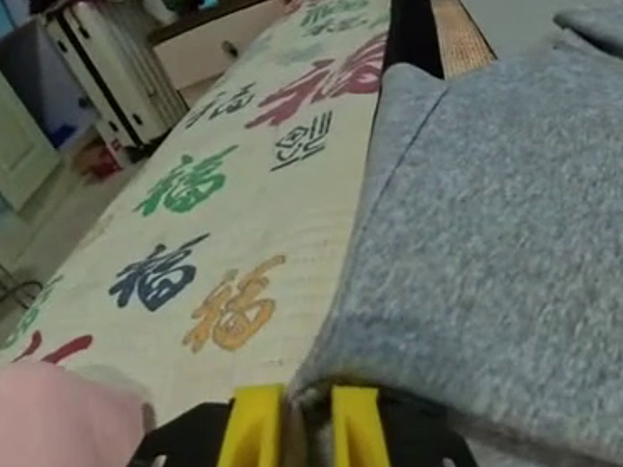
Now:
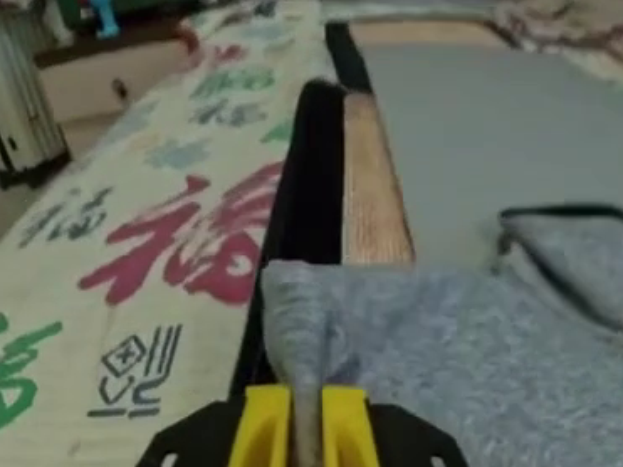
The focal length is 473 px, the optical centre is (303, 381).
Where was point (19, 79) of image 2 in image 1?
[133, 61]
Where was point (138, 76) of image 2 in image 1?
[245, 33]
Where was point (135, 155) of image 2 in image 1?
[265, 63]
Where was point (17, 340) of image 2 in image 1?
[202, 161]
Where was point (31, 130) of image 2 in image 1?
[152, 105]
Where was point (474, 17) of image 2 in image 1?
out of view
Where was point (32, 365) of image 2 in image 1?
[219, 166]
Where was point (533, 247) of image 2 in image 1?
[578, 26]
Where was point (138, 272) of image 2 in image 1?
[291, 108]
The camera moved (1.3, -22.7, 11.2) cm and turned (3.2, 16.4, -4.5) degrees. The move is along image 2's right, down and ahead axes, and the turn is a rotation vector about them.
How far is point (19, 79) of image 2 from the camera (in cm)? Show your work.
In image 1: (133, 61)
Lens distortion: too large to triangulate
Depth ≈ 166.3 cm
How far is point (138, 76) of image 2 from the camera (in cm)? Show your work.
In image 1: (245, 33)
Lens distortion: too large to triangulate
Depth ≈ 143.5 cm
